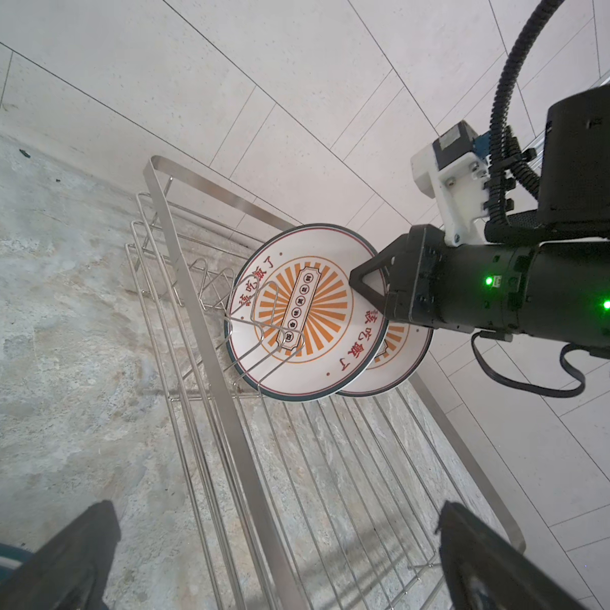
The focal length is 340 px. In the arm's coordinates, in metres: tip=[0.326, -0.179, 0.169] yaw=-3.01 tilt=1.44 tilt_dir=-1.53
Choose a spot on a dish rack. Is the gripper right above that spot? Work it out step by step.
Dish rack: pixel (321, 484)
Spot straight below the gripper: below the picture
Error right in the picture ≈ 0.188 m
Error up in the picture ≈ 0.155 m
Picture right, in the arm's axes = (cos(yaw), sin(yaw)) = (cos(-3.01), sin(-3.01)) = (-0.991, -0.131)
Picture up, in the arm's axes = (-sin(yaw), cos(yaw)) = (0.131, -0.991)
Move = error right × picture right + error up × picture up = 0.188 × (-0.991, -0.131) + 0.155 × (0.131, -0.991) = (-0.166, -0.178) m
Goal = tip + move = (0.326, -0.179) + (-0.166, -0.178) = (0.160, -0.357) m
Length of the move = √((-0.166)² + (-0.178)²) = 0.243 m
Lined up (within 0.02 m)? 0.243 ≥ 0.02, so no
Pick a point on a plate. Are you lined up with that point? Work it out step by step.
Plate: pixel (304, 331)
Spot straight below the gripper: below the picture
Error right in the picture ≈ 0.096 m
Error up in the picture ≈ 0.235 m
Picture right, in the arm's axes = (cos(yaw), sin(yaw)) = (cos(-3.01), sin(-3.01)) = (-0.991, -0.131)
Picture up, in the arm's axes = (-sin(yaw), cos(yaw)) = (0.131, -0.991)
Move = error right × picture right + error up × picture up = 0.096 × (-0.991, -0.131) + 0.235 × (0.131, -0.991) = (-0.064, -0.245) m
Goal = tip + move = (0.326, -0.179) + (-0.064, -0.245) = (0.262, -0.424) m
Length of the move = √((-0.064)² + (-0.245)²) = 0.253 m
Lined up (within 0.02 m)? 0.253 ≥ 0.02, so no
